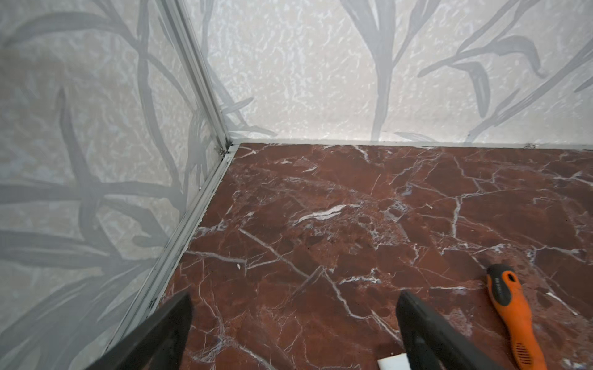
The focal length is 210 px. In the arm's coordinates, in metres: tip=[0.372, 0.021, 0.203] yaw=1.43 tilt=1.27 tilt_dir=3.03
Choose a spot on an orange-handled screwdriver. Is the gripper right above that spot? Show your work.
Orange-handled screwdriver: at (505, 290)
Going straight down, the gripper lands at: (309, 368)
Gap right in the picture ≈ 0.232 m
Gap up in the picture ≈ 0.059 m
Picture right, in the arm's axes = (cos(yaw), sin(yaw)) = (cos(1.43), sin(1.43)) = (0.140, 0.990)
Picture up, in the arm's axes = (-sin(yaw), cos(yaw)) = (-0.990, 0.140)
Move = gap right * picture right + gap up * picture up = 0.232 * (0.140, 0.990) + 0.059 * (-0.990, 0.140) = (-0.026, 0.238) m
Target = tip + move = (0.372, 0.021) + (-0.026, 0.238) = (0.346, 0.259) m
Length of the move = sqrt((-0.026)^2 + 0.238^2) = 0.239 m
Lined up (within 0.02 m)? 0.239 >= 0.02, so no
